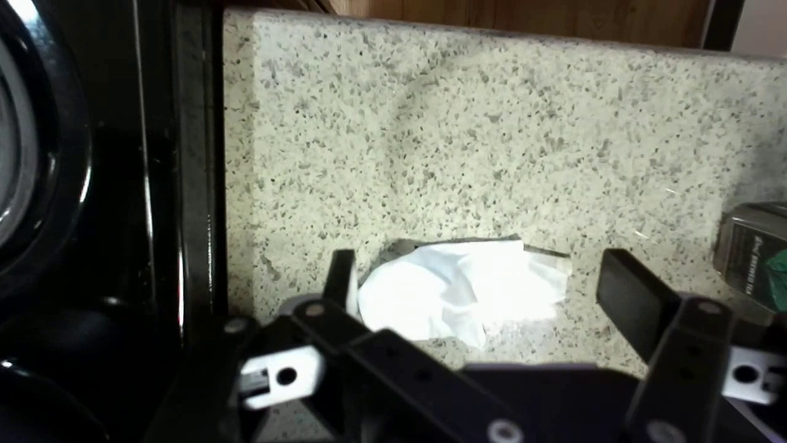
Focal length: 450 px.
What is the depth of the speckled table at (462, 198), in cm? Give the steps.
Actual size ≈ 35.1 cm
Endpoints: (226, 176), (718, 223)
Apparent size = √((718 − 226)² + (223 − 176)²) = 494 px
Depth = focal length × actual size ÷ apparent size = 450 × 35.1 ÷ 494 = 32.0 cm
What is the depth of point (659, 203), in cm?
32.2
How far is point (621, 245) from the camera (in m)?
0.331
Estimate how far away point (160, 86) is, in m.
0.237
